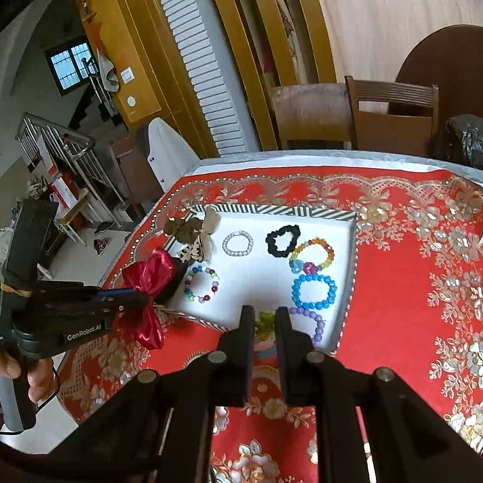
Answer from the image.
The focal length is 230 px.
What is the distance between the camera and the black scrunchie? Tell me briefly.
Depth: 38.8 centimeters.
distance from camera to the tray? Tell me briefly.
Around 34.8 centimeters.
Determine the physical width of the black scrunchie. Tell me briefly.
5.1 centimeters
